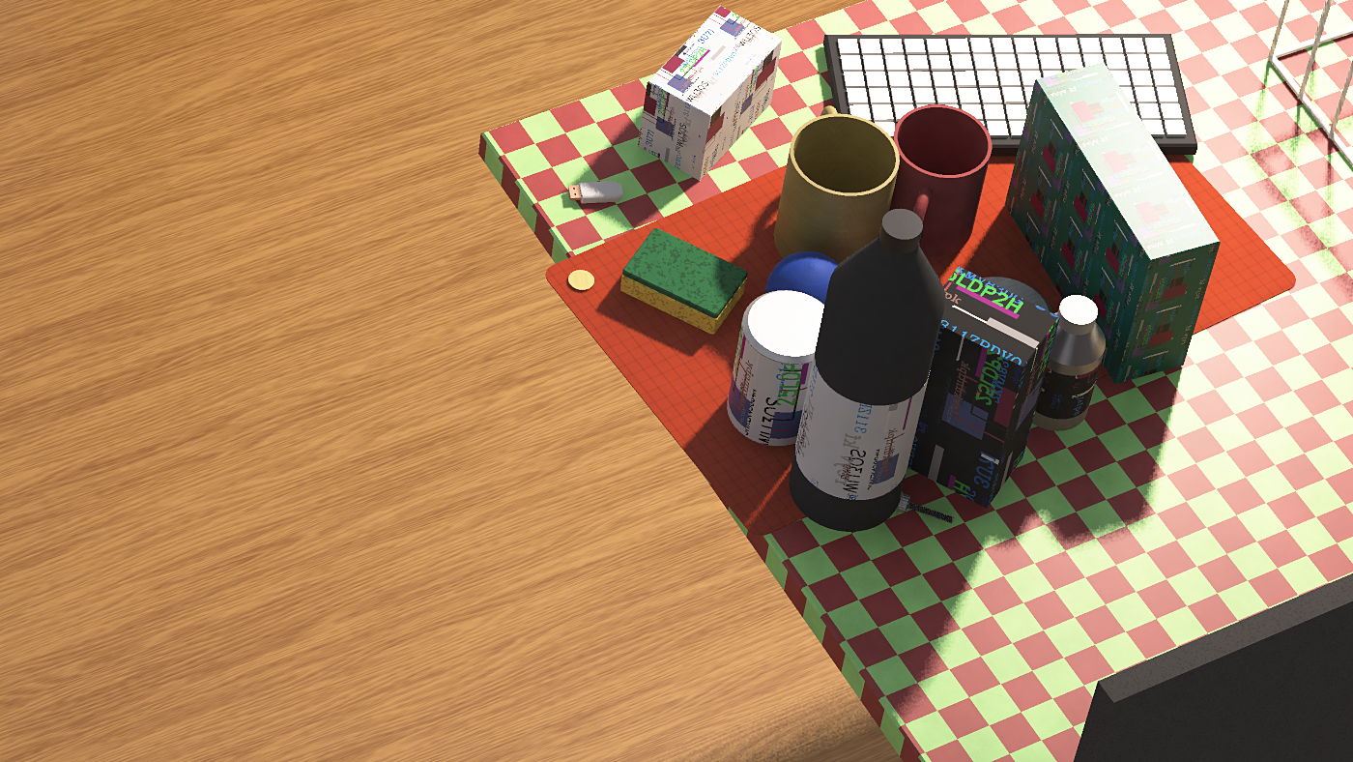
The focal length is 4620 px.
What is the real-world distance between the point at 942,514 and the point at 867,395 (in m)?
0.178

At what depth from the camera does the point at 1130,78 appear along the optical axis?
3903 mm

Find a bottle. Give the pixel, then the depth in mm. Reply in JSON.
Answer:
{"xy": [868, 380], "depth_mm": 3438}

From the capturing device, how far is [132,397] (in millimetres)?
4759

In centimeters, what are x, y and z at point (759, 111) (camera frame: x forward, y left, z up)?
(384.2, -6.9, 22.4)

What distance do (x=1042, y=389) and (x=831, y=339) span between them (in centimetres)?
26.7

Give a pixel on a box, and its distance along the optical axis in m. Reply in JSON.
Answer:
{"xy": [1111, 219], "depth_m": 3.632}

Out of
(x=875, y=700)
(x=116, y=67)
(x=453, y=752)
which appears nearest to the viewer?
(x=875, y=700)

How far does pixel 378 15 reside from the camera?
5.142 metres

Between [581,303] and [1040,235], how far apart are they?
15.07 inches

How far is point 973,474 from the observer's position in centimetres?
358.7

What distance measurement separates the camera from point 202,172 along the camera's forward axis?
496.6cm

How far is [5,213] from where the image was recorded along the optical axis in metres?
4.899

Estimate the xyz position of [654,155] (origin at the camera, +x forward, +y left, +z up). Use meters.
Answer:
(3.807, 0.018, 0.186)

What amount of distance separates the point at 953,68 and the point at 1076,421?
38.0 centimetres

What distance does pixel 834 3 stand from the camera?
5.232m

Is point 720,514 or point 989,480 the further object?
point 720,514

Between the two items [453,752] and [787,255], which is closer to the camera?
[787,255]

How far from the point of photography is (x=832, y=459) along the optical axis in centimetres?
351.7
